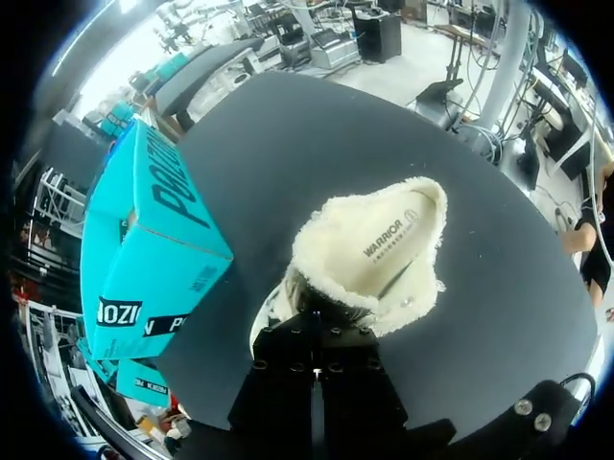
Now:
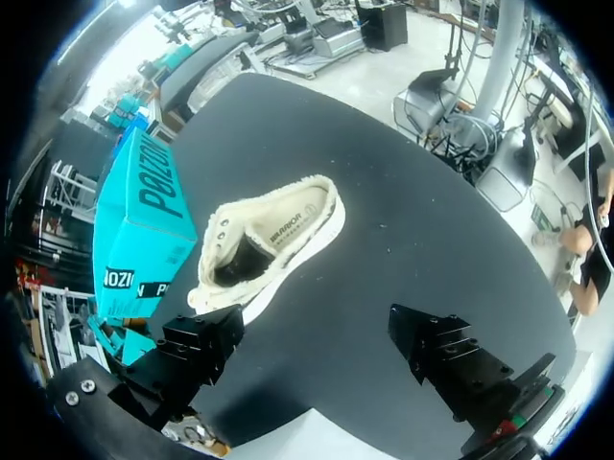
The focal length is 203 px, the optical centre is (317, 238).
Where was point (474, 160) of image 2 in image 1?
hidden
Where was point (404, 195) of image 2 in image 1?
[481, 201]
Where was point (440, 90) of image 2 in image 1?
[446, 101]
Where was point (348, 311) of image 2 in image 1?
[451, 325]
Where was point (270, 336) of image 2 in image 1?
hidden
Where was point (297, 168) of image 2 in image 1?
[371, 169]
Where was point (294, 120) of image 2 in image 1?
[349, 118]
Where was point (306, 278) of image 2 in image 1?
hidden
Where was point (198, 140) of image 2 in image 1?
[216, 137]
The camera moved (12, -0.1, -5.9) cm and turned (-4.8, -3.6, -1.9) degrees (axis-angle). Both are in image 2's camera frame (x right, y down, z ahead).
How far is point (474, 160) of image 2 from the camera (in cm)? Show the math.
Match in image 1: hidden, so can't triangulate
Estimated depth ≈ 72.0 cm
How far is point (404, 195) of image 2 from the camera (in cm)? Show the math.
Match in image 1: (481, 201)
Lens distortion: too large to triangulate
Estimated depth ≈ 24.2 cm
